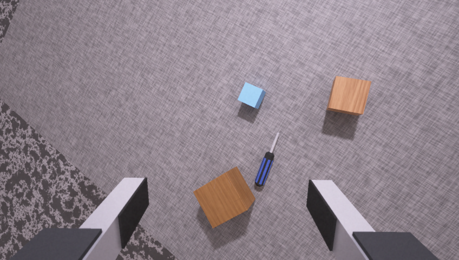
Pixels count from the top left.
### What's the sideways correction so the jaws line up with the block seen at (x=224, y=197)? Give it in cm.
0.5 cm left

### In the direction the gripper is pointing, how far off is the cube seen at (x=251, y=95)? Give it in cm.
approximately 22.8 cm

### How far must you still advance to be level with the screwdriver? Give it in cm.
approximately 21.0 cm

